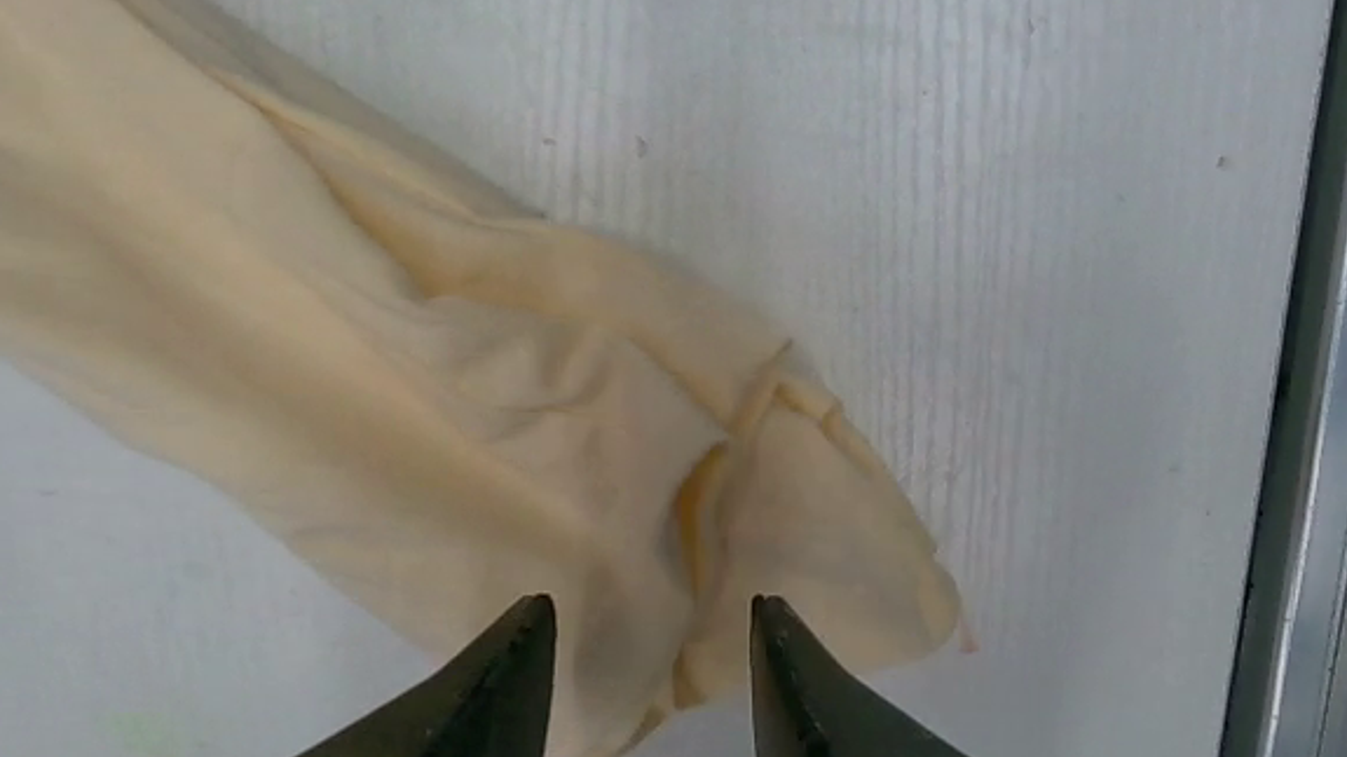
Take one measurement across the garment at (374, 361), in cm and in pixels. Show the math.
True size ~ 8.4 cm
Endpoints: (260, 523), (496, 190)
Apparent size = sqrt((496 - 260)**2 + (523 - 190)**2) = 408 px
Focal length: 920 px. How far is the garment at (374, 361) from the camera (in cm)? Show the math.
Depth = focal length * true size / apparent size = 920 * 8.4 / 408 = 18.9 cm
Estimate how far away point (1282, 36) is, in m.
0.162
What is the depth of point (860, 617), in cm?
18.8
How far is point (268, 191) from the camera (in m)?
0.167
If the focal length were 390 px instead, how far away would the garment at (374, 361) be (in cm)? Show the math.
Depth = focal length * true size / apparent size = 390 * 8.4 / 408 = 8.0 cm
